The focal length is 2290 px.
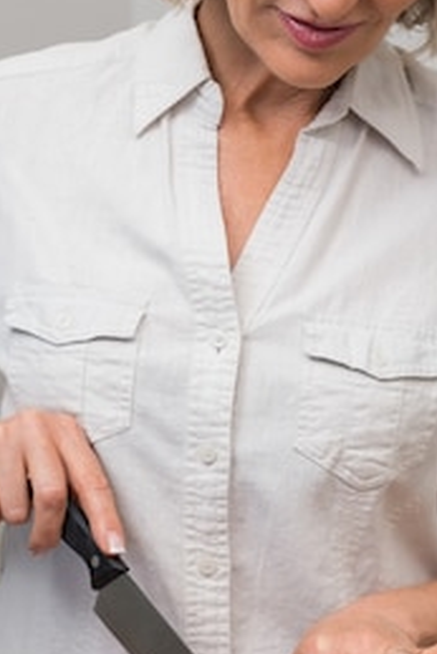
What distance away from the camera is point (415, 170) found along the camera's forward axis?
1819 mm

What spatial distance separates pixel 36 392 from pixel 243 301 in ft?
0.58

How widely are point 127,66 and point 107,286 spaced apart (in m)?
0.19

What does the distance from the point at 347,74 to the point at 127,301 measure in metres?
0.26

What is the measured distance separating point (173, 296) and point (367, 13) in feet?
0.87

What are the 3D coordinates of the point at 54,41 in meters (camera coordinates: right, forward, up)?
(-0.27, 3.69, 0.46)

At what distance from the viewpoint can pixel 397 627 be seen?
163 centimetres

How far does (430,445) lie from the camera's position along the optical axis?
1.77 m

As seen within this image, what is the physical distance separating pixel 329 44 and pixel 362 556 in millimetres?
404

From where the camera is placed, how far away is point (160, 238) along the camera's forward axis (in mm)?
1759

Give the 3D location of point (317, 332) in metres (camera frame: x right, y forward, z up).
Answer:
(0.07, 1.74, 0.00)

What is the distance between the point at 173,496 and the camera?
5.69 feet

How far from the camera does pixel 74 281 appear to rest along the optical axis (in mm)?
1768

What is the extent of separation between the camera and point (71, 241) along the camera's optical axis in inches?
70.1

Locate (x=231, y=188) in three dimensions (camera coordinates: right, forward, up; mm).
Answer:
(10, 1796, 109)

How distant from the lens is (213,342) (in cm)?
172

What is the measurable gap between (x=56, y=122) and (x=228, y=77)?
5.6 inches

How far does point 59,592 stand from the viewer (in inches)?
70.6
